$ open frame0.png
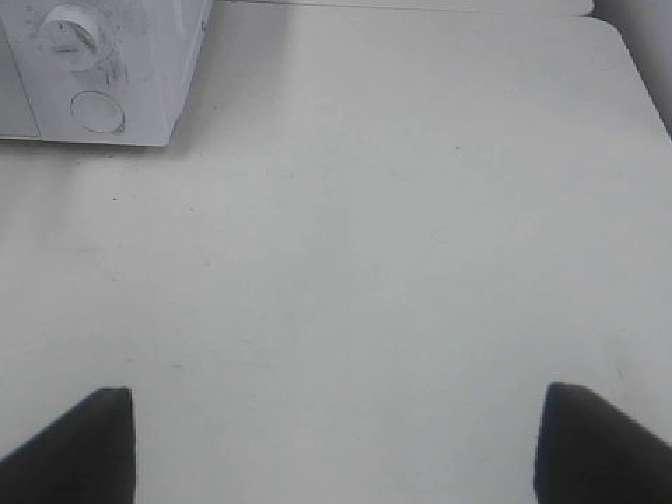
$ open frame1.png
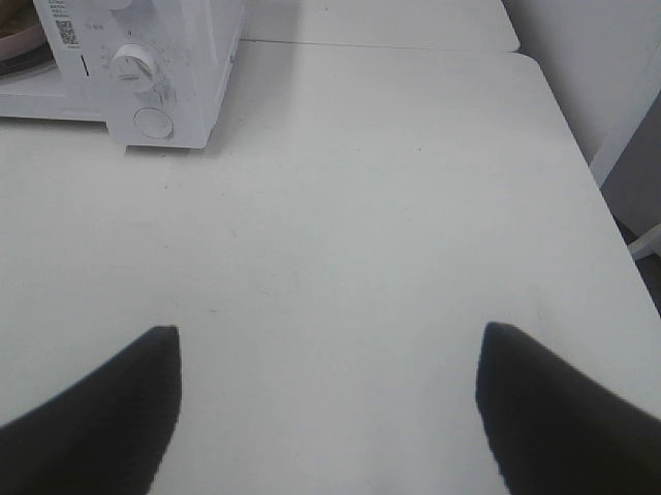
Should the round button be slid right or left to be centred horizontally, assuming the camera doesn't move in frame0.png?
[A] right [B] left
[A] right
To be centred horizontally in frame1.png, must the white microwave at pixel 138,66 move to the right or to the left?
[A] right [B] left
[A] right
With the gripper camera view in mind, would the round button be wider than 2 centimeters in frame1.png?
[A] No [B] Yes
[B] Yes
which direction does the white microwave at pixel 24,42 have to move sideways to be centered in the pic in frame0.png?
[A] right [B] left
[A] right
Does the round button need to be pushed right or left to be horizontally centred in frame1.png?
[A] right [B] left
[A] right
